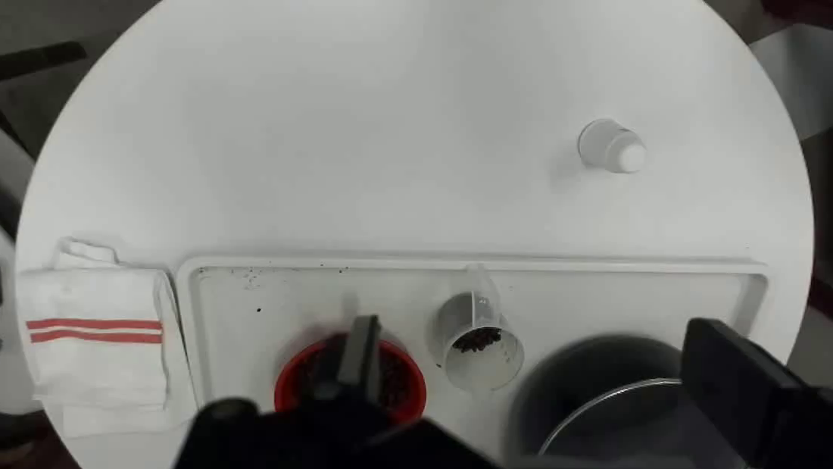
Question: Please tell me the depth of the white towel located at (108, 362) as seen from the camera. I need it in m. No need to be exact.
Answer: It's about 0.56 m away.

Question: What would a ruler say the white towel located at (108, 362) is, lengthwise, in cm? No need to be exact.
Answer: I'd put the white towel located at (108, 362) at 21 cm.

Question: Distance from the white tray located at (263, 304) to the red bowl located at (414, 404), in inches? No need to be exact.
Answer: Estimated: 8 in.

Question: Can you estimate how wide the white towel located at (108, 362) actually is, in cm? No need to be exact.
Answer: 15 cm or so.

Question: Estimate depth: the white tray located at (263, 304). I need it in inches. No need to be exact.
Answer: About 23 in from the camera.

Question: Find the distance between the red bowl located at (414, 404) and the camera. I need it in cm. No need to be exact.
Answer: Roughly 61 cm from the viewpoint.

